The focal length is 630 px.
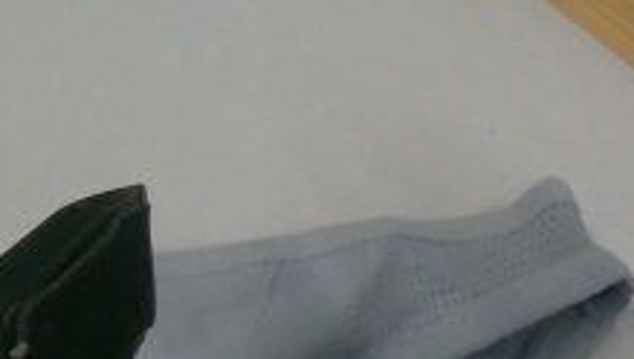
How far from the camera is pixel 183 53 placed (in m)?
0.305

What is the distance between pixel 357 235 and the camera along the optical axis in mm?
188

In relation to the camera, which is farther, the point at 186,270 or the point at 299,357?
the point at 186,270

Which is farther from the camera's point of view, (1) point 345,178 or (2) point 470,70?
(2) point 470,70

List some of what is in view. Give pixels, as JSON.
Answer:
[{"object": "mesh strap", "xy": [542, 235]}]

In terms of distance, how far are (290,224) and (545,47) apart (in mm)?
154

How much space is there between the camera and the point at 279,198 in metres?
0.247

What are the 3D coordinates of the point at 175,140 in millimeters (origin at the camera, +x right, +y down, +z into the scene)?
(-60, -16, 270)

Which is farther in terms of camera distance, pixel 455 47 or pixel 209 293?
pixel 455 47

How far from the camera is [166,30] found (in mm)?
316

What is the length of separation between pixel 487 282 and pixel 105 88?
197mm

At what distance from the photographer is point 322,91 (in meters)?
0.284

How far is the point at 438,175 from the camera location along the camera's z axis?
0.251m

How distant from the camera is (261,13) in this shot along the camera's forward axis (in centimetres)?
32.1

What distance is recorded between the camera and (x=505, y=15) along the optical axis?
31.1cm

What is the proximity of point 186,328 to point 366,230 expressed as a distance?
0.060 meters

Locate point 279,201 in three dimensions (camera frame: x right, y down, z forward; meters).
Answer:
(-0.014, 0.009, 0.247)

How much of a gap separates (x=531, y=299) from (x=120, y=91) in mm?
203
